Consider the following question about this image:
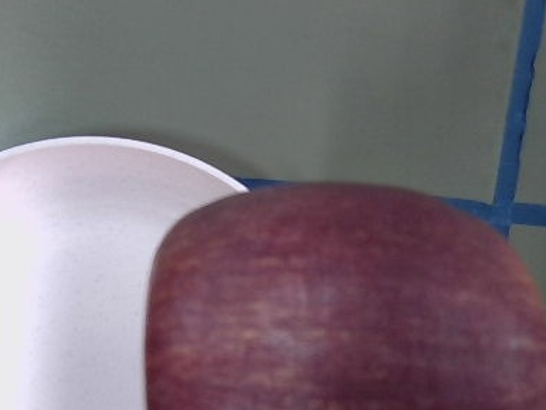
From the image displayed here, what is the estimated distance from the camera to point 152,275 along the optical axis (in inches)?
4.56

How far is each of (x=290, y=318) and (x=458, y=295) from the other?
27 millimetres

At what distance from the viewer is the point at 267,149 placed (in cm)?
29.1

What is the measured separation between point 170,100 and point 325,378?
0.211 m

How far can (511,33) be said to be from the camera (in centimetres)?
29.5

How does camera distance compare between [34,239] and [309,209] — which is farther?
[34,239]

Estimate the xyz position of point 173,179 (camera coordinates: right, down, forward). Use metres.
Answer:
(-0.040, -0.010, 0.269)

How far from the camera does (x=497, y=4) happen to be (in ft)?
0.963

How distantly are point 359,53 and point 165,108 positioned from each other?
0.087 metres

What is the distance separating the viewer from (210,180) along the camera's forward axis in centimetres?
26.6

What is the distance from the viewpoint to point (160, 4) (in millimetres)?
283

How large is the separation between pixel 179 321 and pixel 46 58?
0.690 feet

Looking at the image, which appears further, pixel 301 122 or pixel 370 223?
pixel 301 122

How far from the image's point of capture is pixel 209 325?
0.326 ft

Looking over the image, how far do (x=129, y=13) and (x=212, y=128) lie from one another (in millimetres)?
57

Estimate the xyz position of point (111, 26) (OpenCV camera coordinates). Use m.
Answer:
(-0.067, -0.073, 0.282)

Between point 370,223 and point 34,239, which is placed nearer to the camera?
point 370,223

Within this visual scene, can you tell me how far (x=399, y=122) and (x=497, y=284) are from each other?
196 mm

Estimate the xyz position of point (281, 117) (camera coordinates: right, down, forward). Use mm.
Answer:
(4, -38, 290)

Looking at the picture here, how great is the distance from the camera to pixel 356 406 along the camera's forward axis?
0.093 meters

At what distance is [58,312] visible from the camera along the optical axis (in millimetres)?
284
